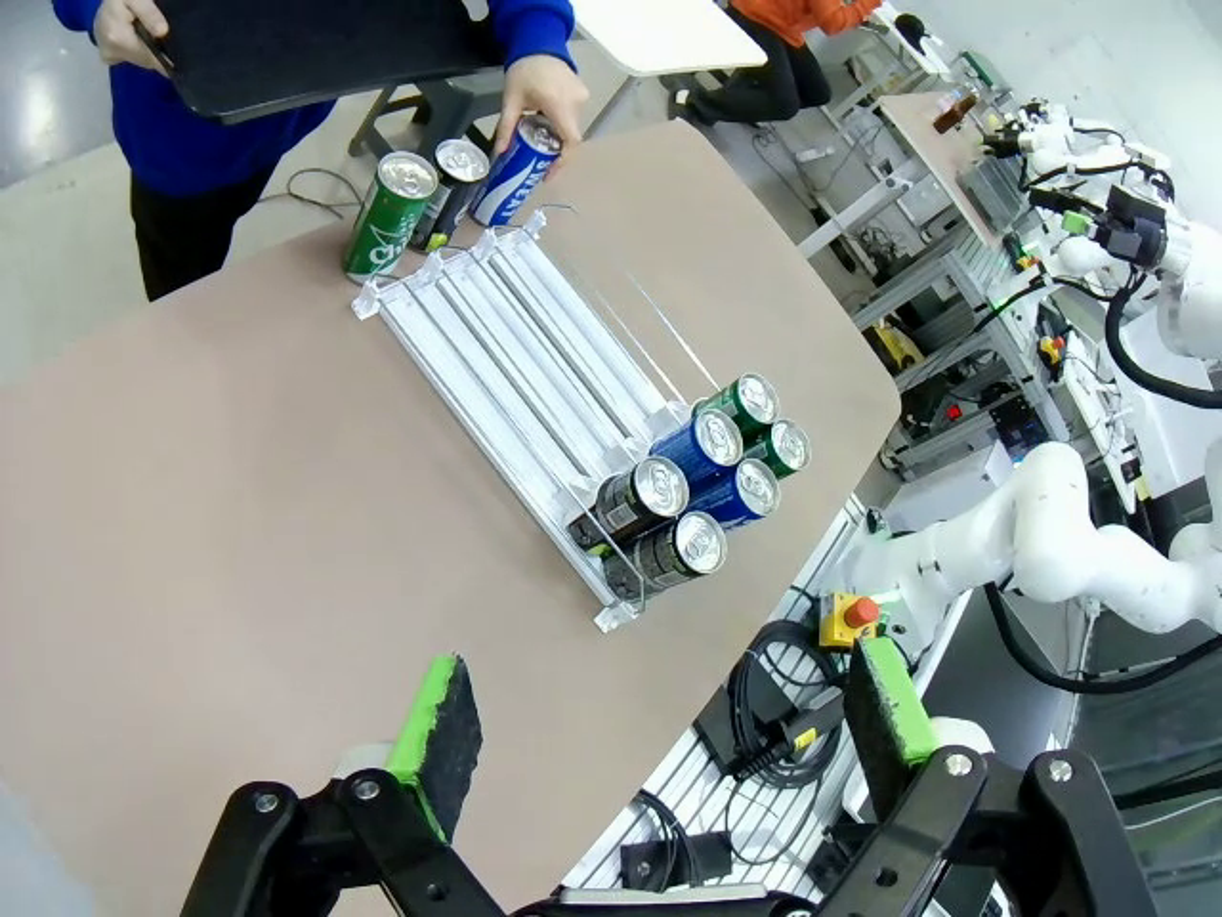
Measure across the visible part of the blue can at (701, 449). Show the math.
Actual size ≈ 5.1 cm
Edge pixels: (684, 427), (721, 476)
Size in pixels = √((721 - 684)² + (476 - 427)²) = 61 px
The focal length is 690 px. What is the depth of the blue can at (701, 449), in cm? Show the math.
Depth = focal length × actual size / size in pixels = 690 × 5.1 / 61 = 57.7 cm
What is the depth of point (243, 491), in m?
0.49
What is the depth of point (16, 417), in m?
0.39
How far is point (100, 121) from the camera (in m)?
1.34
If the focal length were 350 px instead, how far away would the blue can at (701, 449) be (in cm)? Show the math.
Depth = focal length × actual size / size in pixels = 350 × 5.1 / 61 = 29.3 cm
